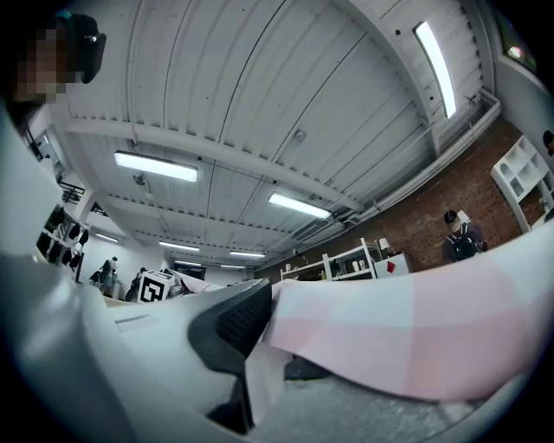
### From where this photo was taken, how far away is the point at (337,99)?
Close to 1.016 m.

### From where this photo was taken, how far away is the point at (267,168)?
Close to 1.597 m.

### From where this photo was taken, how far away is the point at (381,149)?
Close to 1.484 m.

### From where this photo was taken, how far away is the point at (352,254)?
Close to 2.360 m.

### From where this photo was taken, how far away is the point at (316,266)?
Close to 3.090 m.

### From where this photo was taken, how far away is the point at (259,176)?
Close to 1.903 m.

